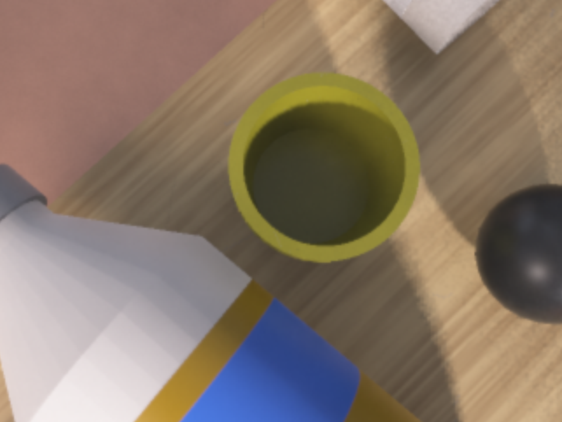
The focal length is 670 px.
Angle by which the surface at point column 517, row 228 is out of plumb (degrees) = 40
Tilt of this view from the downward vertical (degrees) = 6
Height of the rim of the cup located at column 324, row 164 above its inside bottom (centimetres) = 3.8
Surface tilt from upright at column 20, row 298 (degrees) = 57
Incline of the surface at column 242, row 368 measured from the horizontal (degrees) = 32
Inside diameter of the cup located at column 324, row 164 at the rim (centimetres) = 4.2
